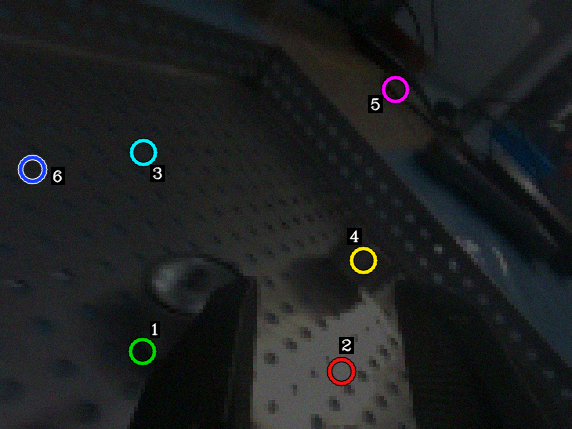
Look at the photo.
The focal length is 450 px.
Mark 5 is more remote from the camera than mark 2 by 58.7 cm.
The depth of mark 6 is 17.6 cm.
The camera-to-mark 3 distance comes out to 22.8 cm.
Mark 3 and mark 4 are 13.0 cm apart.
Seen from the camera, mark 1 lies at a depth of 15.0 cm.
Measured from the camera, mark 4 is 25.4 cm away.
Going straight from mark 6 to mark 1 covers 8.5 cm.
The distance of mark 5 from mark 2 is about 67.4 cm.
